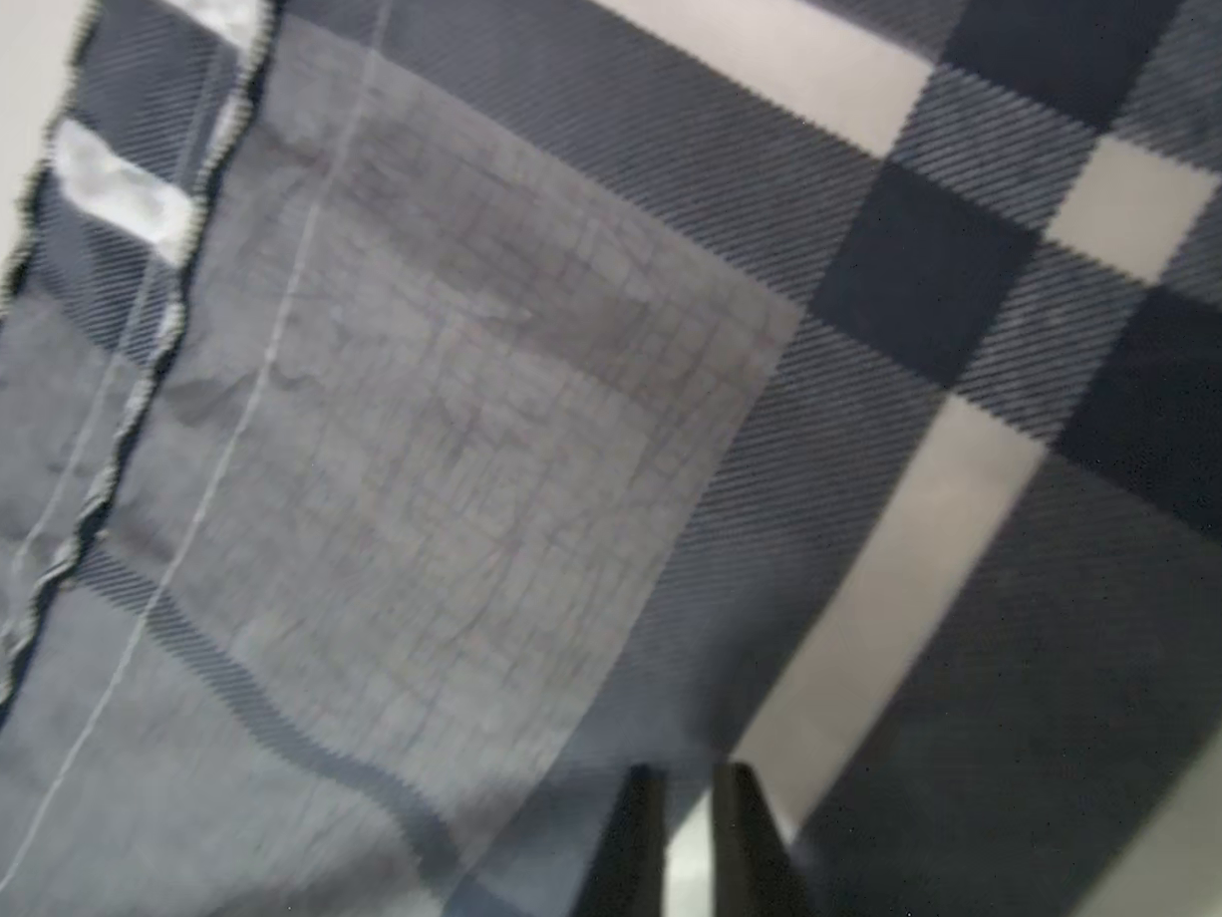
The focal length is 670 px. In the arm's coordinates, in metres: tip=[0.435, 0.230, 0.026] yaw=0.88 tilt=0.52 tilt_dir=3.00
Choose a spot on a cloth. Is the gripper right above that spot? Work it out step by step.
Cloth: at (854, 306)
Where the gripper would land: (695, 764)
Gap right in the image ≈ 0.023 m
Gap up in the image ≈ 0.066 m
Image right, in the arm's axes = (cos(yaw), sin(yaw)) = (cos(0.88), sin(0.88)) = (0.637, 0.771)
Image up, in the arm's axes = (-sin(yaw), cos(yaw)) = (-0.771, 0.637)
Move = gap right · image right + gap up · image up = 0.023 · (0.637, 0.771) + 0.066 · (-0.771, 0.637) = (-0.036, 0.060) m
New position = tip + move = (0.435, 0.230) + (-0.036, 0.060) = (0.399, 0.290) m
Distance to move = √((-0.036)² + 0.060²) = 0.070 m
Lined up (within 0.02 m)? 0.070 ≥ 0.02, so no
